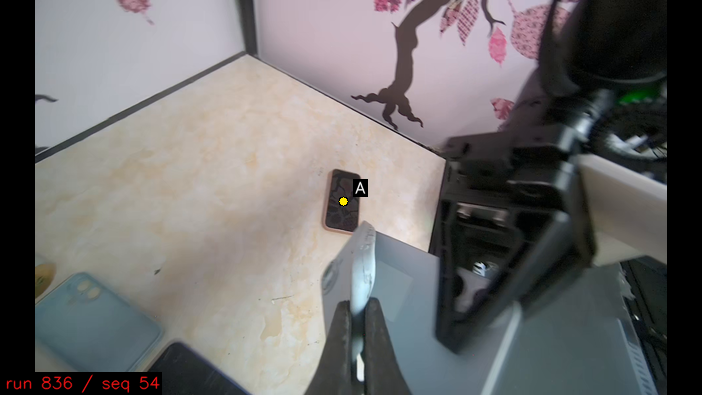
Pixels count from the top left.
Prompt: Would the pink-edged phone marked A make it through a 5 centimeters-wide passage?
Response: no

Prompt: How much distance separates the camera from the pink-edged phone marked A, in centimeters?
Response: 48.1 centimeters

